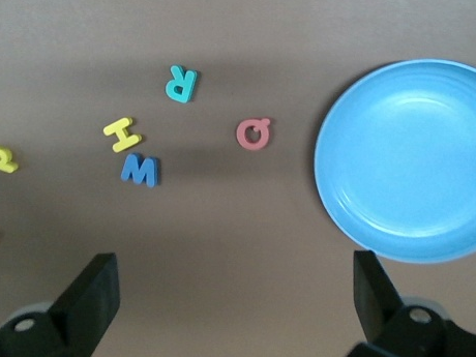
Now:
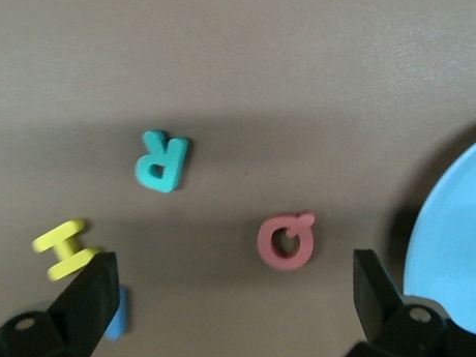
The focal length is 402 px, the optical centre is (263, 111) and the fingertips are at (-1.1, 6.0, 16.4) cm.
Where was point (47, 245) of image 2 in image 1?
[111, 131]
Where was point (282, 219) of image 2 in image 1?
[251, 120]
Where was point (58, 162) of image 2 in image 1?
[117, 83]
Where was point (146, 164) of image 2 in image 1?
[172, 85]
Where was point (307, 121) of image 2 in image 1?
[269, 63]
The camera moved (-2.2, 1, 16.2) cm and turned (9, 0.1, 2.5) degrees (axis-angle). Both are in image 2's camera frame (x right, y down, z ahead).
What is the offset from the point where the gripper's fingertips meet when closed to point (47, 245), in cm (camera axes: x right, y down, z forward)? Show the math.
Match in image 1: (111, 131)
Lens distortion: small
With the camera's turn undone = (111, 131) rotated by (-9, -0.1, -2.5) degrees = (109, 202)
Disparity in x = 109 − 47 = 62 px
Pixels from centre = 109 − 263 = -154 px
Depth = (focal length × move right − pixels from centre × move ahead) ÷ disparity = (402 × (-2.2) − (-154) × 16.2) ÷ 62 = (-884.4 − (-2494.8)) ÷ 62 = 1610.4 ÷ 62 = 26.0 cm
Right of the camera ≈ -14.1 cm
Down from the camera ≈ 8.8 cm
From the fingertips = (right, down, depth) − fingertips = (-14.1, 8.8, 26.0) − (-1.1, 6.0, 16.4) = (-13.0, 2.8, 9.6) cm
Between the fingers? no
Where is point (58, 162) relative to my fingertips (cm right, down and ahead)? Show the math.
Match in image 1: (117, 83)
Lens distortion: small
With the camera's turn undone = (117, 83) rotated by (-9, -0.1, -2.5) degrees = (116, 153)
Disparity in x = 116 − 58 = 58 px
Pixels from centre = 116 − 263 = -147 px
Depth = (focal length × move right − pixels from centre × move ahead) ÷ disparity = (402 × (-2.2) − (-147) × 16.2) ÷ 58 = (-884.4 − (-2381.4)) ÷ 58 = 1497 ÷ 58 = 25.8 cm
Right of the camera = (x − centre x) × depth ÷ focal length = (58 − 263) × 25.8 ÷ 402 = -13.2 cm
Down from the camera = (y − centre y) × depth ÷ focal length = (162 − 111) × 25.8 ÷ 402 = 3.3 cm
From the fingertips = (right, down, depth) − fingertips = (-13.2, 3.3, 25.8) − (-1.1, 6.0, 16.4) = (-12.1, -2.7, 9.4) cm
Between the fingers? no
